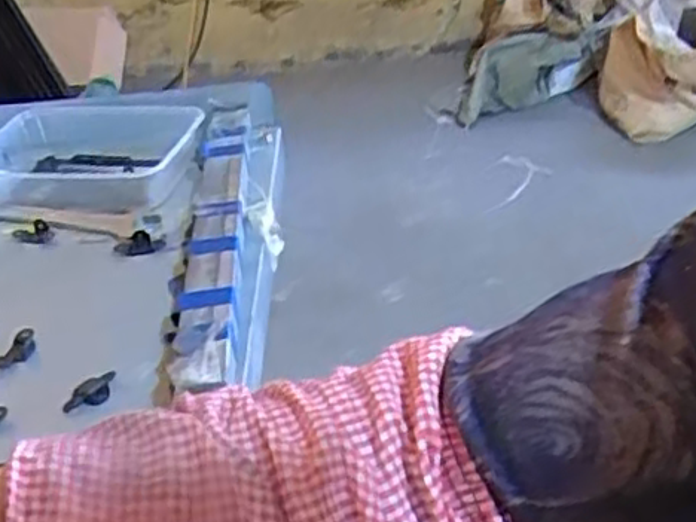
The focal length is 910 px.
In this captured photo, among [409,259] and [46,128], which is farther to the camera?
[409,259]

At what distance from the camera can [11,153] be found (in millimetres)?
715

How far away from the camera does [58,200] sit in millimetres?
651

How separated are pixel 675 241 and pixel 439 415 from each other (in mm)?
107

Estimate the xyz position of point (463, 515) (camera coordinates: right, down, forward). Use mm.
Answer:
(43, 95, 341)

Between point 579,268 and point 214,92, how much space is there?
5.032 feet

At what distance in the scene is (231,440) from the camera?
1.143ft

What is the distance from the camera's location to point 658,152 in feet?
7.68

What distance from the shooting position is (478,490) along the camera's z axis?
0.34 metres

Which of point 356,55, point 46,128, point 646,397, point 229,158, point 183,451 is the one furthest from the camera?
point 356,55

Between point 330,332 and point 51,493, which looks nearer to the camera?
point 51,493

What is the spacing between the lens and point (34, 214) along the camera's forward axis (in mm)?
639

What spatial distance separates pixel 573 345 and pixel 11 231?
1.462 ft

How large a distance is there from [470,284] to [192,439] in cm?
170.6

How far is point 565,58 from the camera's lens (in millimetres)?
2636

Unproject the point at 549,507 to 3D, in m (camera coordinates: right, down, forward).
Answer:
(0.070, 0.086, 0.322)

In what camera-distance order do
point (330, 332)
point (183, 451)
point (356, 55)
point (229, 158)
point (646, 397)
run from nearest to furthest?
point (646, 397)
point (183, 451)
point (229, 158)
point (330, 332)
point (356, 55)

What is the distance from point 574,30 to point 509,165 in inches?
20.78

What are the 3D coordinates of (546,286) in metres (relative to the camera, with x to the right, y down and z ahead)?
(0.449, 0.058, 2.089)

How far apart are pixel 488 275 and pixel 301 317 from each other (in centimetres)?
47.7

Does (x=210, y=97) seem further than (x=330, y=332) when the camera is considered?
No

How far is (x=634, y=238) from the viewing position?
2.19 meters

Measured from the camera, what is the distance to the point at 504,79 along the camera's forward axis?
2.62 meters
